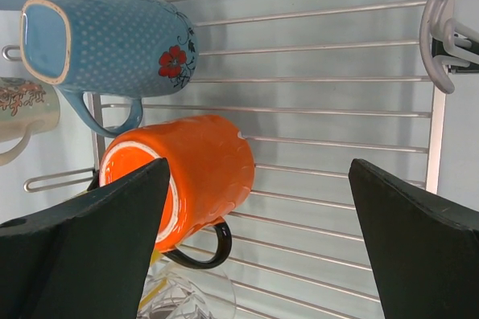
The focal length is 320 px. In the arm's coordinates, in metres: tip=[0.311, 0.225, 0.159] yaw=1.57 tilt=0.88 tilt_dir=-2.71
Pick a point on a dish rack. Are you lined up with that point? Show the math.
Dish rack: pixel (336, 89)
Going straight down, the gripper lands at: (333, 131)
Gap right in the picture ≈ 0.003 m
Gap up in the picture ≈ 0.036 m
Picture right, in the arm's axes = (cos(yaw), sin(yaw)) = (cos(1.57), sin(1.57)) = (0.001, 1.000)
Picture up, in the arm's axes = (-sin(yaw), cos(yaw)) = (-1.000, 0.001)
Move = gap right × picture right + gap up × picture up = 0.003 × (0.001, 1.000) + 0.036 × (-1.000, 0.001) = (-0.036, 0.003) m
Goal = tip + move = (0.311, 0.225) + (-0.036, 0.003) = (0.275, 0.228) m
Distance to move = √((-0.036)² + 0.003²) = 0.036 m
Lined up (within 0.02 m)? 0.036 ≥ 0.02, so no
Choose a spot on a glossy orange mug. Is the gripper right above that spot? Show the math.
Glossy orange mug: pixel (206, 151)
Going straight down, the gripper lands at: (333, 131)
Gap right in the picture ≈ -0.064 m
Gap up in the picture ≈ -0.006 m
Picture right, in the arm's axes = (cos(yaw), sin(yaw)) = (cos(1.57), sin(1.57)) = (0.001, 1.000)
Picture up, in the arm's axes = (-sin(yaw), cos(yaw)) = (-1.000, 0.001)
Move = gap right × picture right + gap up × picture up = -0.064 × (0.001, 1.000) + (-0.006) × (-1.000, 0.001) = (0.006, -0.064) m
Goal = tip + move = (0.311, 0.225) + (0.006, -0.064) = (0.317, 0.161) m
Distance to move = √(0.006² + (-0.064)²) = 0.064 m
Lined up (within 0.02 m)? 0.064 ≥ 0.02, so no
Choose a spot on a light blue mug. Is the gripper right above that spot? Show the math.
Light blue mug: pixel (124, 45)
Going straight down, the gripper lands at: (333, 131)
Gap right in the picture ≈ -0.107 m
Gap up in the picture ≈ 0.066 m
Picture right, in the arm's axes = (cos(yaw), sin(yaw)) = (cos(1.57), sin(1.57)) = (0.001, 1.000)
Picture up, in the arm's axes = (-sin(yaw), cos(yaw)) = (-1.000, 0.001)
Move = gap right × picture right + gap up × picture up = -0.107 × (0.001, 1.000) + 0.066 × (-1.000, 0.001) = (-0.066, -0.107) m
Goal = tip + move = (0.311, 0.225) + (-0.066, -0.107) = (0.245, 0.118) m
Distance to move = √((-0.066)² + (-0.107)²) = 0.126 m
Lined up (within 0.02 m)? 0.126 ≥ 0.02, so no
